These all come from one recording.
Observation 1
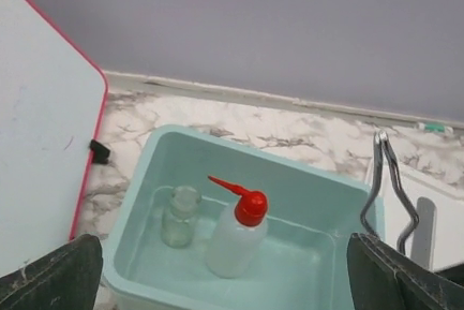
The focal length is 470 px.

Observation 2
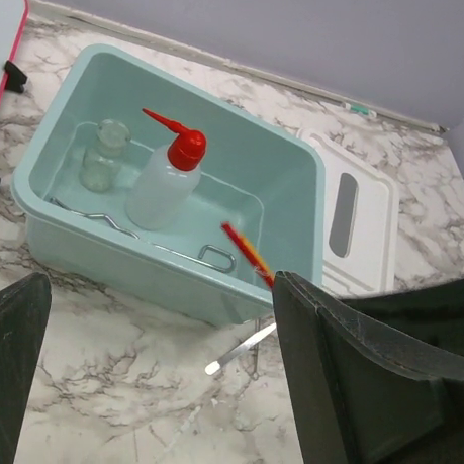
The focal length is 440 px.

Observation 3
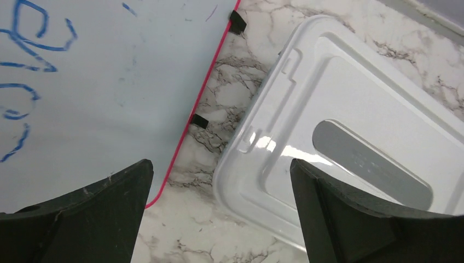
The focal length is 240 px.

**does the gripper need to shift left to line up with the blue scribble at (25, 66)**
Yes.

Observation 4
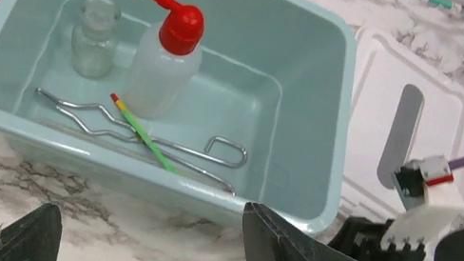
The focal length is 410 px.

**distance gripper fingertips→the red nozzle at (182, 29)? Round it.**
0.22 meters.

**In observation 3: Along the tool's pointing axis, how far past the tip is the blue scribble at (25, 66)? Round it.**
0.06 meters.

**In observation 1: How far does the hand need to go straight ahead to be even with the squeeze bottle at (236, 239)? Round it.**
0.22 meters.

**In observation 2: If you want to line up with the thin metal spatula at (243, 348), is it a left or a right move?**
Right.

